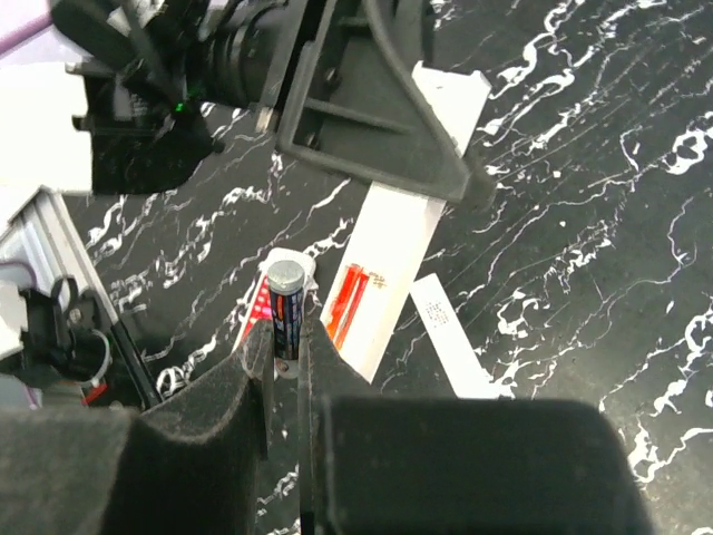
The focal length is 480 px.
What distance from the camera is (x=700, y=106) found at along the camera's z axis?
43.3cm

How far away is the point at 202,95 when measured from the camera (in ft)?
0.917

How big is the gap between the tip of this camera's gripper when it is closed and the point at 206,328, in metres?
0.405

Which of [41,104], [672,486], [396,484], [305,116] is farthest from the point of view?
[672,486]

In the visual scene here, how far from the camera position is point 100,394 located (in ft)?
1.757

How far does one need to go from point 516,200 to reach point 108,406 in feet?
1.600

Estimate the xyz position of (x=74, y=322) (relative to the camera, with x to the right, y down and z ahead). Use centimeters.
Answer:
(-35.8, 7.0, 57.9)

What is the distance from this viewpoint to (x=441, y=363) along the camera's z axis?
1.413 ft

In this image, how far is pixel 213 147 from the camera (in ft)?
1.009

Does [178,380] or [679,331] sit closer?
[679,331]

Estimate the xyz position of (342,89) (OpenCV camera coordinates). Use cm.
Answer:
(-0.7, -7.9, 21.7)

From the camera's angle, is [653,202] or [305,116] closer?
[305,116]

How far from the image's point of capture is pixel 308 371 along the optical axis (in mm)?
97

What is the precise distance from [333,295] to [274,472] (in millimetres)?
292

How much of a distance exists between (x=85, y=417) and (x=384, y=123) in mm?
189

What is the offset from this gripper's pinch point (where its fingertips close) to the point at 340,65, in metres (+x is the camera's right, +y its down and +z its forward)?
(0.014, -0.110, 0.069)

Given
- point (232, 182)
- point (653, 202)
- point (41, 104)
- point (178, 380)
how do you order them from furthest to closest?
point (232, 182) → point (178, 380) → point (653, 202) → point (41, 104)

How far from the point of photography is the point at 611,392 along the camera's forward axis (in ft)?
1.257

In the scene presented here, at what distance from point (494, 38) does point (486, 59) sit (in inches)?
1.05

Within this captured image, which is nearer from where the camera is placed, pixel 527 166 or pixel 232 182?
pixel 527 166

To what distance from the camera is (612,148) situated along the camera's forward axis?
1.458 feet

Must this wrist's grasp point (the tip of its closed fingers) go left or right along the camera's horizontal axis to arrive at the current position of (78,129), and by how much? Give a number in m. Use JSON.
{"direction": "left", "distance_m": 0.138}

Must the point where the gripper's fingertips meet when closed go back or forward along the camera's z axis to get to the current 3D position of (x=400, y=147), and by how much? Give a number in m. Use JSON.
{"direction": "forward", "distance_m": 0.056}

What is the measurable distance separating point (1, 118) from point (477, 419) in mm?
304

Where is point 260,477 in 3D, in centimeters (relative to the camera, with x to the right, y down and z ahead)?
(-1.8, 4.0, 9.0)

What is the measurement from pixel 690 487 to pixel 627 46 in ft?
1.240

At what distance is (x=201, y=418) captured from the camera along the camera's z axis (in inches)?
2.78
